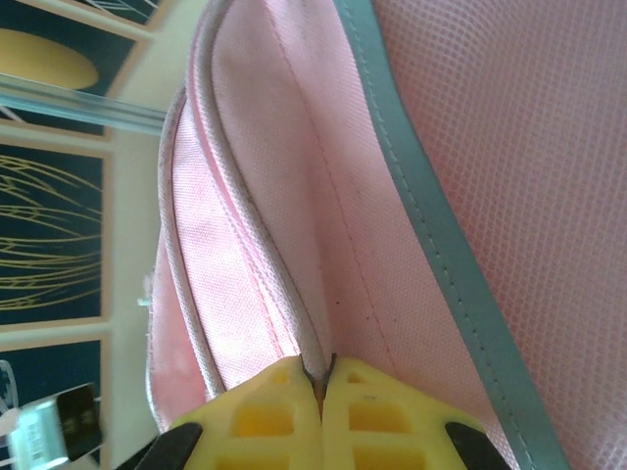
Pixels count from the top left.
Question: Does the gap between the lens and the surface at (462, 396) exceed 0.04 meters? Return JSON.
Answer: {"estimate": true}

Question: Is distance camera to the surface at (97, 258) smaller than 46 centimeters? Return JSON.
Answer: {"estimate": false}

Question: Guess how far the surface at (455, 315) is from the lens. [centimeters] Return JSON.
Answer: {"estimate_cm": 8.4}

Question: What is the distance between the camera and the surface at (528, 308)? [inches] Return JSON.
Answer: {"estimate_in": 3.1}

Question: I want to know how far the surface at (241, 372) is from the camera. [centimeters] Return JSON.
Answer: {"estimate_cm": 11.3}

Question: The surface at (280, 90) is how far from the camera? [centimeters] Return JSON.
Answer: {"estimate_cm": 9.5}

